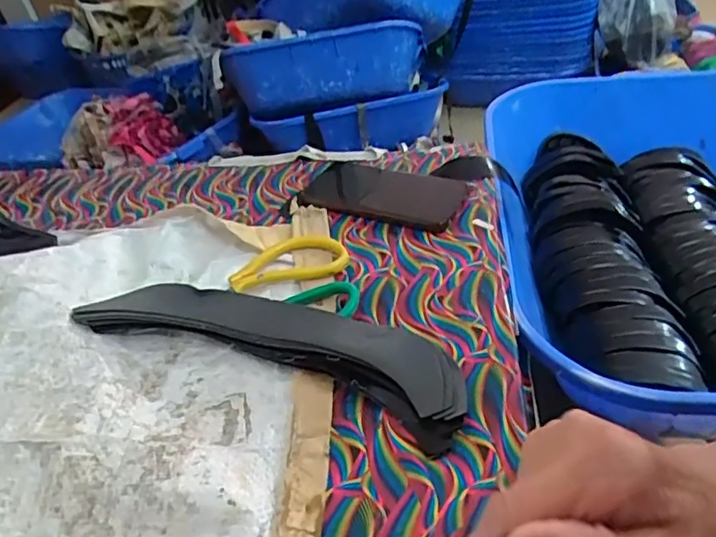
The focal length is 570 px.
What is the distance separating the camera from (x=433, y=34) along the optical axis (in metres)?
1.972

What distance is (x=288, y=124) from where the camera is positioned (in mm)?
1750

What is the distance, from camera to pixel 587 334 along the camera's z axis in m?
0.579

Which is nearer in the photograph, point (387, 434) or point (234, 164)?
point (387, 434)

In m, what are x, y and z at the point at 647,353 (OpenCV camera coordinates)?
(0.292, 0.085, 0.554)

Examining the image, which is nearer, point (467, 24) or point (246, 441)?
point (246, 441)

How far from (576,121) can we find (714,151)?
0.226m

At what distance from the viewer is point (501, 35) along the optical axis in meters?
2.276

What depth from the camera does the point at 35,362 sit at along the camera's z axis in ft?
1.358

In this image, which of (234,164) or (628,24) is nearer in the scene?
(234,164)

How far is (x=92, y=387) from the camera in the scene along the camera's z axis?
39.8 centimetres

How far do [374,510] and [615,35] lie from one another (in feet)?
8.155

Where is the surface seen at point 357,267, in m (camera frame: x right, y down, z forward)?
(0.000, -0.001, 0.513)

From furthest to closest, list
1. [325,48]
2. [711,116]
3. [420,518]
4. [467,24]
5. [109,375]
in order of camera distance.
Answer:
1. [467,24]
2. [325,48]
3. [711,116]
4. [109,375]
5. [420,518]

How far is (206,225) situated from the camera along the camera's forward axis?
0.569 metres

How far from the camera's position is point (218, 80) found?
1724mm

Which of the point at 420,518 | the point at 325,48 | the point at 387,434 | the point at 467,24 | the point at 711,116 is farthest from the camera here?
the point at 467,24

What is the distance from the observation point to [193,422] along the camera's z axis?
39.8cm

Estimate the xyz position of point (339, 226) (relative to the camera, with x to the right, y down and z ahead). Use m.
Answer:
(-0.018, -0.042, 0.573)

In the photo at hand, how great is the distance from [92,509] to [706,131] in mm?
974

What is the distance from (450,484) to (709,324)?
15.53 inches

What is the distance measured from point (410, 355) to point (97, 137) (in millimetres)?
1793

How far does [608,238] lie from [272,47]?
146.1 cm
